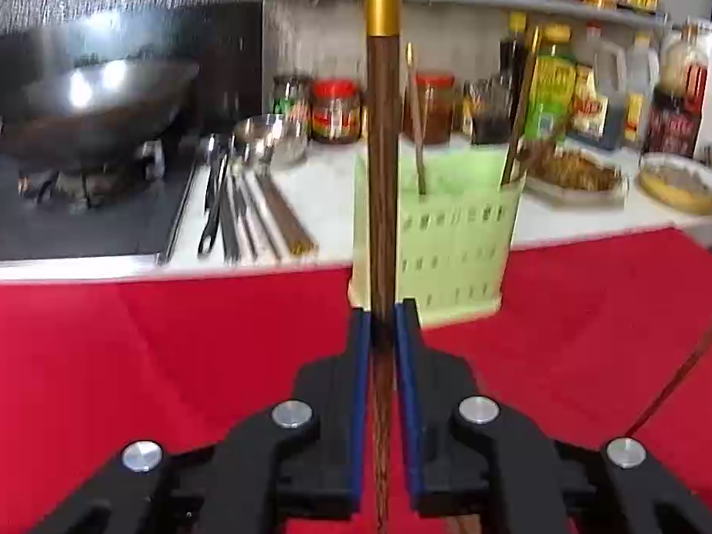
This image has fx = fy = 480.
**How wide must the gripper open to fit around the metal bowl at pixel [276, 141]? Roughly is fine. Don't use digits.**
twelve centimetres

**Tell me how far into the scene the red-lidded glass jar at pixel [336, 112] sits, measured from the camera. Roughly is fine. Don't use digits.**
eighty-one centimetres

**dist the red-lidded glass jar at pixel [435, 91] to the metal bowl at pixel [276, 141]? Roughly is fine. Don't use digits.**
thirty centimetres

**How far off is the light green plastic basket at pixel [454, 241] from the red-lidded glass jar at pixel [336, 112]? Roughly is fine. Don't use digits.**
forty-eight centimetres

